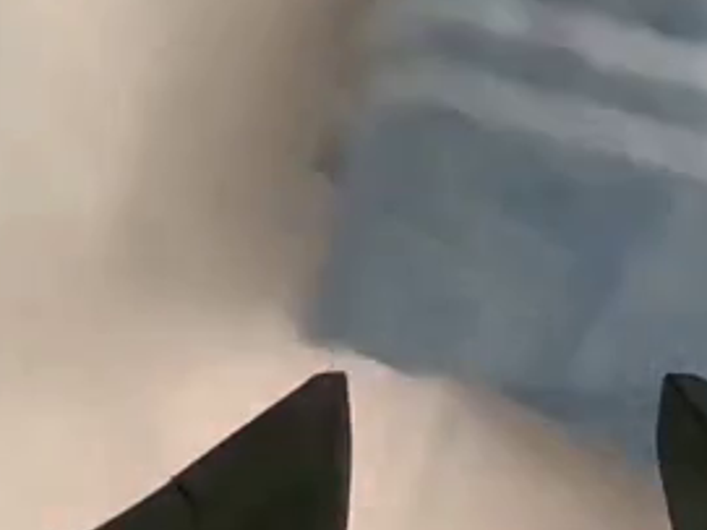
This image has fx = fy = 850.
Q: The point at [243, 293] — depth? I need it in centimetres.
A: Depth: 31.4 centimetres.
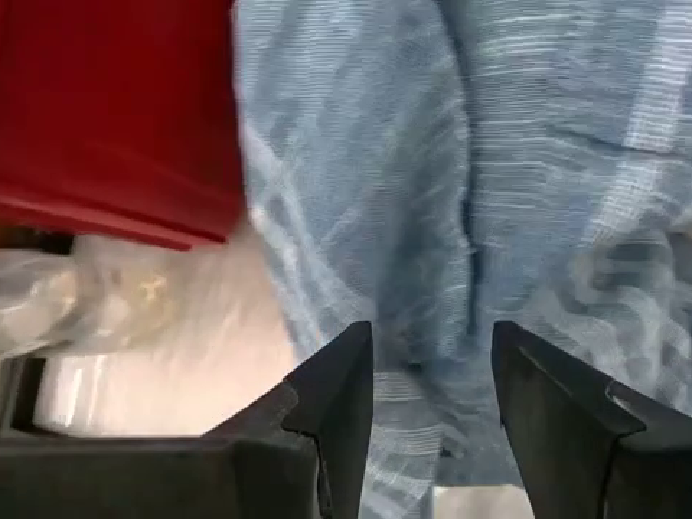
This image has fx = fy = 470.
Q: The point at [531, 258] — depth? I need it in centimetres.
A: Depth: 10.7 centimetres.
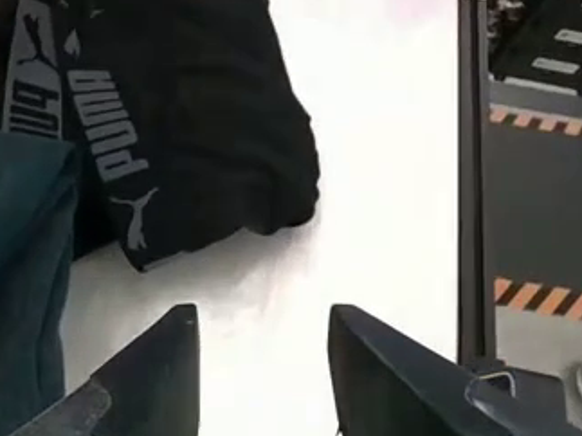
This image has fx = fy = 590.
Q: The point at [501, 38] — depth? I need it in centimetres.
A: Depth: 62.0 centimetres.
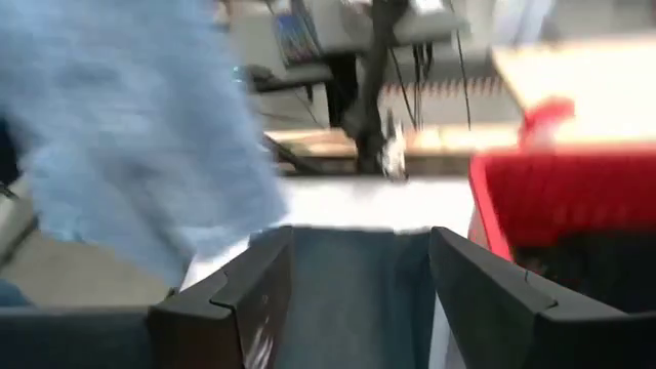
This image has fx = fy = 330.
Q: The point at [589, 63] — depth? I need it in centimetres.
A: Depth: 96.2 centimetres.
